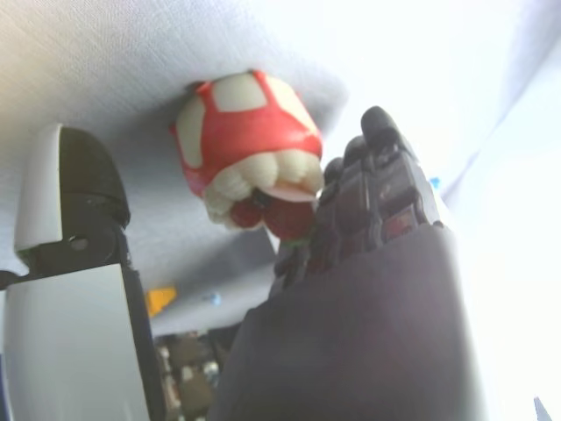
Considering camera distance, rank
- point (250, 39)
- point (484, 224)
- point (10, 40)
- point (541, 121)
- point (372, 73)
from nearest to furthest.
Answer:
point (10, 40), point (250, 39), point (372, 73), point (541, 121), point (484, 224)

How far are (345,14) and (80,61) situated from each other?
10.0 centimetres

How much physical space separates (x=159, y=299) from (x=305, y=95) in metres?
0.281

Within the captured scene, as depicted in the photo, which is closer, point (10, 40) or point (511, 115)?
point (10, 40)

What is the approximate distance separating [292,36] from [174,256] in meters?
0.212

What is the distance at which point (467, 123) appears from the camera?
10.37 inches

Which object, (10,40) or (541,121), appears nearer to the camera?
(10,40)

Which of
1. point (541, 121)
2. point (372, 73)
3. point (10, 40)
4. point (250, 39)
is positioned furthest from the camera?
point (541, 121)

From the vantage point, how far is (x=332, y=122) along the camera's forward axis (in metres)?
0.179

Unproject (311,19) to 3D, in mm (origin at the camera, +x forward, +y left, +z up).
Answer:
(114, -5, 81)

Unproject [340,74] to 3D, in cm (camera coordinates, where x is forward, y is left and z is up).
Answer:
(14.6, -2.1, 7.6)

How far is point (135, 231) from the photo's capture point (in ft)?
0.655

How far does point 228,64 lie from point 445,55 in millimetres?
129

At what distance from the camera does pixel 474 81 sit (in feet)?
0.673

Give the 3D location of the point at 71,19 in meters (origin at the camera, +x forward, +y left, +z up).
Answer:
(0.082, 0.067, 0.060)

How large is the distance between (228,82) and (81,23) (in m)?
0.049

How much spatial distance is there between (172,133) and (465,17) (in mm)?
159

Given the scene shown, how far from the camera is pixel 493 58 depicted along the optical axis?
0.621 ft

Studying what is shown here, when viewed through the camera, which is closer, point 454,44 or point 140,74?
point 140,74

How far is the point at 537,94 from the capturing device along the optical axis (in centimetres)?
24.3

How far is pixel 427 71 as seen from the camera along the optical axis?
0.173 m

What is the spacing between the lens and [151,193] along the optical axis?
17.0 cm

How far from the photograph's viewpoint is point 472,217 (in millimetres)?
439
